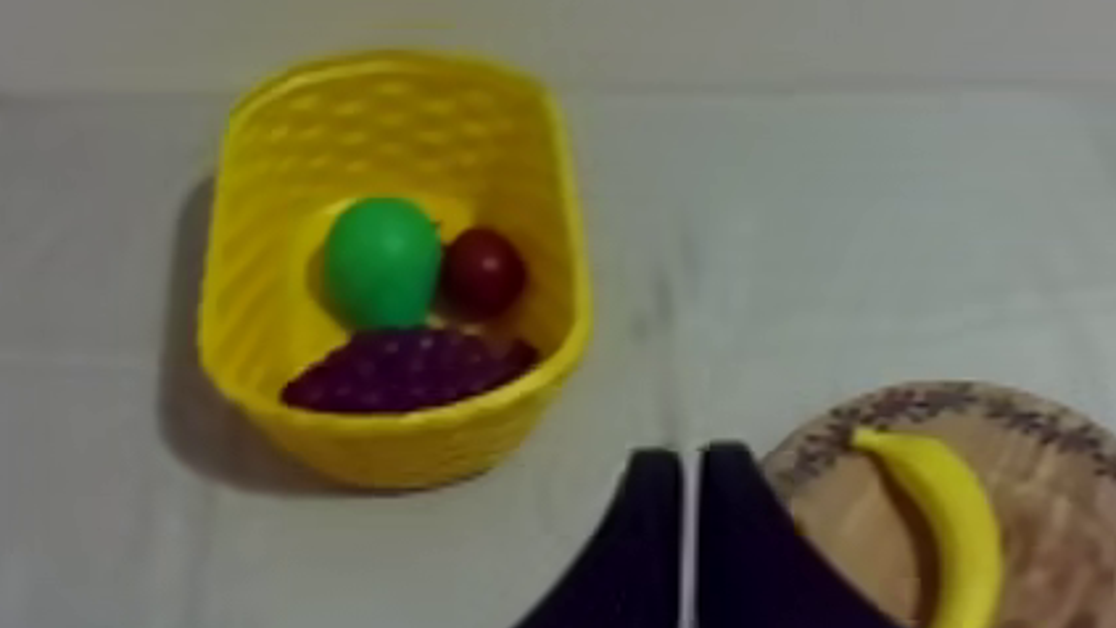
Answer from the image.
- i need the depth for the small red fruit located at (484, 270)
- Roughly 579 mm
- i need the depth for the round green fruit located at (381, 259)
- Roughly 555 mm
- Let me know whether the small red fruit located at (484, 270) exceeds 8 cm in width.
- No
